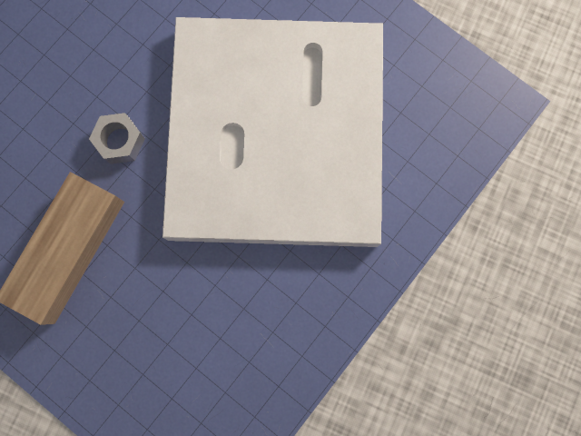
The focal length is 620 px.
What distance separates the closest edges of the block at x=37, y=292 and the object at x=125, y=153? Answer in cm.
2.0
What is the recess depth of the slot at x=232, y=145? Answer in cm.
0.7
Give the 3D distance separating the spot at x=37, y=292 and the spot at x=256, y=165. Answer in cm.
17.4
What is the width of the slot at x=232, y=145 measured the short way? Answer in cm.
1.7
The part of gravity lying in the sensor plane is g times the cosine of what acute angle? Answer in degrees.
82
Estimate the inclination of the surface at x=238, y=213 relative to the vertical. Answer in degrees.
90
